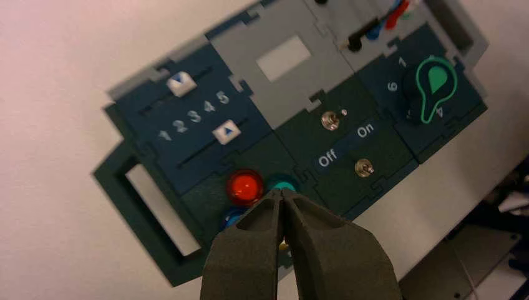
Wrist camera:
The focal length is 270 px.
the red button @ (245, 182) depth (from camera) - 22.8cm.
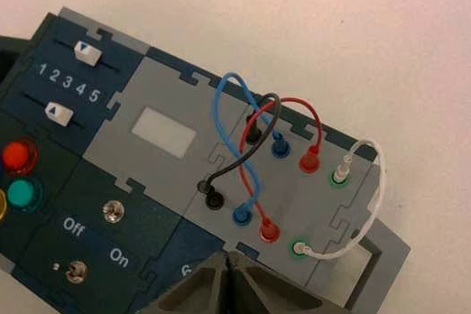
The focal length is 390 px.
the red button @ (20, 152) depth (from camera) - 31.2cm.
